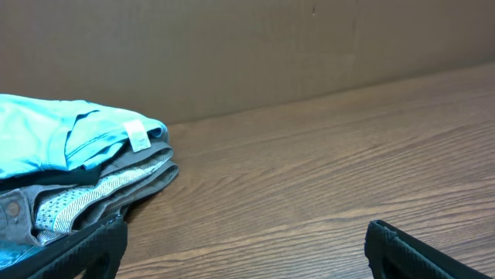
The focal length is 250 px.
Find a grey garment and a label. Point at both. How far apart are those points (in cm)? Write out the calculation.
Grey garment: pixel (18, 200), depth ≈ 25.9 cm
Label: pixel (134, 128), depth ≈ 37.5 cm
Difference in the image plane ≈ 10.6 cm
Depth difference = 37.5 - 25.9 = 11.6 cm
Distance = sqrt(difference in the image plane^2 + depth difference^2) = sqrt(10.6^2 + 11.6^2) = 15.7 cm
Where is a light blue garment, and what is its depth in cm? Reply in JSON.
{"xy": [63, 135], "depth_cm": 30.8}
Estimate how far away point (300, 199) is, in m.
0.341
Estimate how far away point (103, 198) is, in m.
0.296
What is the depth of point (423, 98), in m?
0.554
